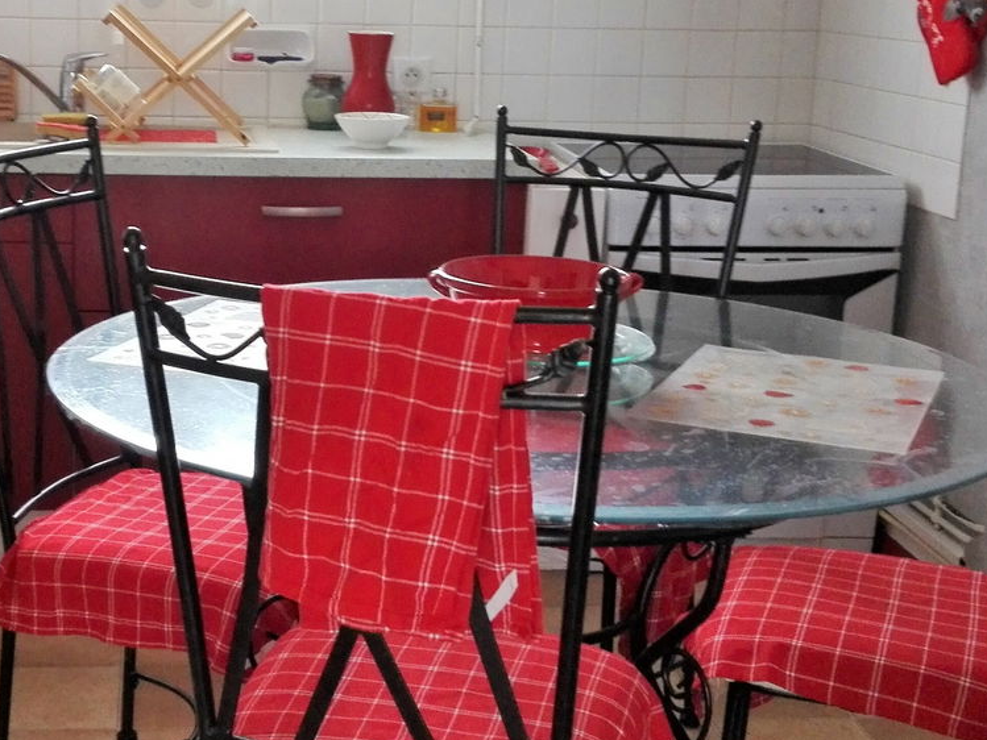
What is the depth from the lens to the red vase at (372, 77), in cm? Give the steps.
Edges: (368, 31), (368, 112)
Actual size parallel to the image plane ≈ 18.1 cm
Size in the image = 112 - 31 = 81 px
Focal length ≈ 1510 px
Distance from the camera = focal length · actual size / size in the image = 1510 · 18.1 / 81 = 337.4 cm
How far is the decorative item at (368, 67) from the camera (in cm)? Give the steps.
Edges: (368, 31), (368, 112)
Actual size parallel to the image plane ≈ 18.2 cm
Size in the image = 112 - 31 = 81 px
Distance from the camera = focal length · actual size / size in the image = 1510 · 18.2 / 81 = 339.3 cm
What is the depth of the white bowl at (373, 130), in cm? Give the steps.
Edges: (336, 122), (410, 122)
Actual size parallel to the image plane ≈ 15.4 cm
Size in the image = 410 - 336 = 74 px
Distance from the camera = focal length · actual size / size in the image = 1510 · 15.4 / 74 = 314.2 cm
